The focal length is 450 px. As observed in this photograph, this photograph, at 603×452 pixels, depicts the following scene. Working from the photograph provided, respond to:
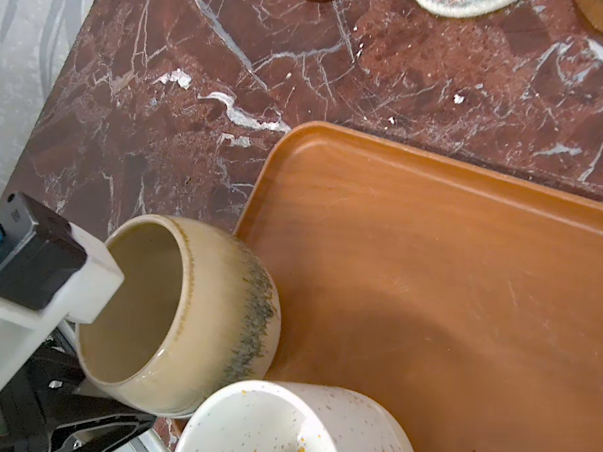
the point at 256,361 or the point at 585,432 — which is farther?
the point at 256,361

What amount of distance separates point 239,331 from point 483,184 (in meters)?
0.15

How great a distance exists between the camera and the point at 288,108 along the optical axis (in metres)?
0.35

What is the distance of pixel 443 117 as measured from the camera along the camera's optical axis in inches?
11.07

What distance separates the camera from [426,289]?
24.9 cm

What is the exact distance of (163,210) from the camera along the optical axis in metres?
0.40

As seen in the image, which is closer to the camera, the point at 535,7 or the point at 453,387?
the point at 453,387

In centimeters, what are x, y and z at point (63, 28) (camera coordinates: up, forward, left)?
(23.0, 62.7, 30.0)

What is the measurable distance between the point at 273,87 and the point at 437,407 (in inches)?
9.96

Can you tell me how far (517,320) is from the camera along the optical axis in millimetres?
219

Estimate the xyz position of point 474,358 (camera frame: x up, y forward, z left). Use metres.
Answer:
(-0.064, 0.224, -0.089)

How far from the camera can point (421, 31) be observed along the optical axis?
309mm

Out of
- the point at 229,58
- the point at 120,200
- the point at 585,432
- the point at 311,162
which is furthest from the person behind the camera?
the point at 120,200

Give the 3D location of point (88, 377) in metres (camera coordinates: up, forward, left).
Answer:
(-0.073, 0.228, 0.107)

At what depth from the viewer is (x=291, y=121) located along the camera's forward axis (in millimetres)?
349

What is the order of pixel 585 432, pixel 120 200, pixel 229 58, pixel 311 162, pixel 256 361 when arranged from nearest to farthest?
pixel 585 432
pixel 256 361
pixel 311 162
pixel 229 58
pixel 120 200

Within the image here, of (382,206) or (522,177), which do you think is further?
(382,206)

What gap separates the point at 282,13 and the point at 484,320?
0.28 m

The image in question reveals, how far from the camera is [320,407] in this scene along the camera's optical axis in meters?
0.17

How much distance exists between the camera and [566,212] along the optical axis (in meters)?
0.22

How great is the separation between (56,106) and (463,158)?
48.4 centimetres

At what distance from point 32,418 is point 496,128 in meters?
0.27

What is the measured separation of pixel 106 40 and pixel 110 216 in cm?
20.8
